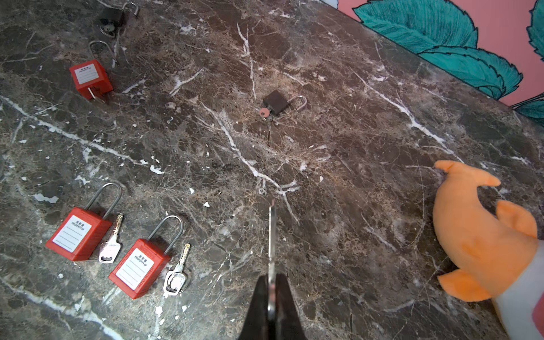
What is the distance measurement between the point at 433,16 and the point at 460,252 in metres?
0.393

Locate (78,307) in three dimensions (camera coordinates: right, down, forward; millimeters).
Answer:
(-212, 137, 211)

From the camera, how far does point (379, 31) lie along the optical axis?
1.381ft

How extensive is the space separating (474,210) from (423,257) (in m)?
0.079

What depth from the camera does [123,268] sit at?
0.209 metres

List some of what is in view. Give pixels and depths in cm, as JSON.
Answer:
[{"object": "orange plush toy", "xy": [482, 235], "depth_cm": 21.4}, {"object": "silver key", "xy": [272, 233], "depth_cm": 21.8}]

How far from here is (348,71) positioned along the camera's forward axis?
1.149 ft

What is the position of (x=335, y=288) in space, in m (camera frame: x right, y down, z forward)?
(0.081, 0.130, 0.234)

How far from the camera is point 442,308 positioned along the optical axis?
0.771ft

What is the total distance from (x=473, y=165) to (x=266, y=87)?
0.354m

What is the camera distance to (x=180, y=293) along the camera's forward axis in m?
0.222

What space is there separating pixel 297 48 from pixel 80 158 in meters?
0.385

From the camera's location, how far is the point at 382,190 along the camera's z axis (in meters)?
0.280

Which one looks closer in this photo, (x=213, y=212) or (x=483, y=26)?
(x=213, y=212)

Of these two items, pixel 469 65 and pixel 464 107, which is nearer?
pixel 464 107

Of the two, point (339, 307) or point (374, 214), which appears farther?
point (374, 214)

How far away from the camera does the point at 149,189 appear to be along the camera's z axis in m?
0.258

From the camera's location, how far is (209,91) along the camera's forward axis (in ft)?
1.036
